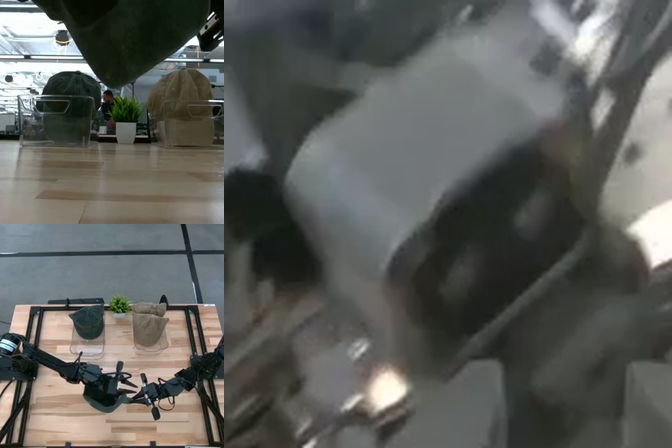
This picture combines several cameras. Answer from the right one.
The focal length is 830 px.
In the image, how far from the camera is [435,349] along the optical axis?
15.7 cm

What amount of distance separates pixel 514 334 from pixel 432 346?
0.02m

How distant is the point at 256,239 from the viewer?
255mm

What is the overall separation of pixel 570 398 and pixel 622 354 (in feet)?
0.04

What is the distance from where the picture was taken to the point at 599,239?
6.42 inches

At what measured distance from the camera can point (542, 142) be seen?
14.5 cm

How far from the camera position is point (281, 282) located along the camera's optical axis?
27.0cm

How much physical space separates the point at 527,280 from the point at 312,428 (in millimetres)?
400

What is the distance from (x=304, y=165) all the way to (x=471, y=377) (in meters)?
0.07

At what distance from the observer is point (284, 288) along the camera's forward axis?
0.27 meters

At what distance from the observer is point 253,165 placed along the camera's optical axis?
0.25 metres

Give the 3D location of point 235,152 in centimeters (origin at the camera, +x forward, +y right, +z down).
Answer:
(25.1, -6.3, -2.1)

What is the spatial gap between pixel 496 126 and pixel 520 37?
0.02 m

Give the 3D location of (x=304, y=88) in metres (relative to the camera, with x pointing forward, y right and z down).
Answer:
(0.197, -0.033, -0.031)

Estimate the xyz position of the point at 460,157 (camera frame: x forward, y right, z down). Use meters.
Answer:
(0.141, 0.002, -0.011)

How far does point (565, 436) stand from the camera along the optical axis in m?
0.15

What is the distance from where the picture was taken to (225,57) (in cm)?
20.2
